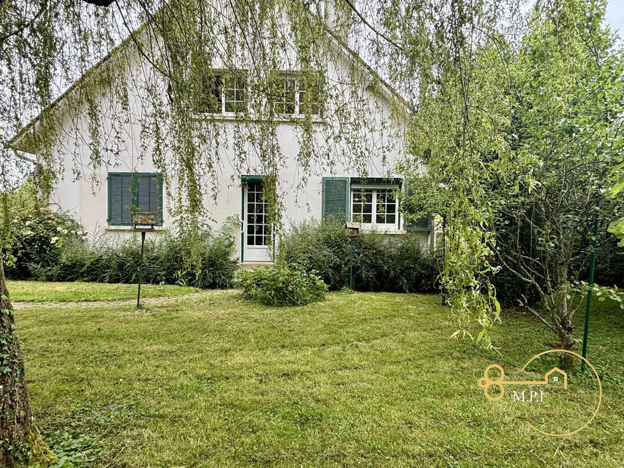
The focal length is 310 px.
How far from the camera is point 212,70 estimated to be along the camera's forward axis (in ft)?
7.22

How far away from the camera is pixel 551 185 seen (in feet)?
9.47

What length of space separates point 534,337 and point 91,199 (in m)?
8.57

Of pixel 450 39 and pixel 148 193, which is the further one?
pixel 148 193

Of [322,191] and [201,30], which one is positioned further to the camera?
[322,191]

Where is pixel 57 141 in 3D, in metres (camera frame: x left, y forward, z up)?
(1.98, 2.41, 0.72)

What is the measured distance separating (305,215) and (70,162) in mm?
5287

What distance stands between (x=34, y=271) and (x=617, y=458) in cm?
894

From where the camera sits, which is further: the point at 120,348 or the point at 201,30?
the point at 120,348

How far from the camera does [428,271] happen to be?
6145 mm

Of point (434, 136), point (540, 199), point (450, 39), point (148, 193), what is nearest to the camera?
point (450, 39)

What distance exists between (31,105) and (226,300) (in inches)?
148

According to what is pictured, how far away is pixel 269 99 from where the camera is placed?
200 centimetres

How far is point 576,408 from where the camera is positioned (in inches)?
87.3

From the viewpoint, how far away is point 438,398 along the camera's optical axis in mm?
2338

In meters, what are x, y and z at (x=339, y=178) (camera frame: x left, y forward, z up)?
(-0.63, 6.95, 1.25)

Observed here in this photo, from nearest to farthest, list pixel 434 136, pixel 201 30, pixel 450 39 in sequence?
pixel 450 39, pixel 434 136, pixel 201 30

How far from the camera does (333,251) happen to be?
6.35m

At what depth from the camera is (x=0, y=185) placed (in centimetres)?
215

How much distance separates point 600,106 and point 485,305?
2.49 m

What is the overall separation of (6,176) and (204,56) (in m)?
1.62

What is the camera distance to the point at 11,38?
2023mm

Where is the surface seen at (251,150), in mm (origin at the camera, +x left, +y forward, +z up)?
(458, 2334, 635)
